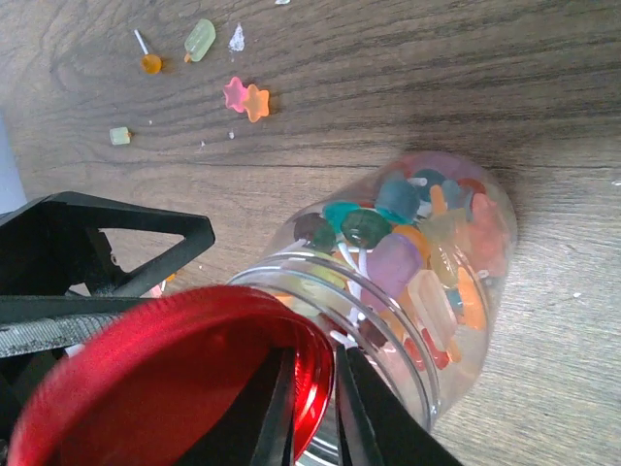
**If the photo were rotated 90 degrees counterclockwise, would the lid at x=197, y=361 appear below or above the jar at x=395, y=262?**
below

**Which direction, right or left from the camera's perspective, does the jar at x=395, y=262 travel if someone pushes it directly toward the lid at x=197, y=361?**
left

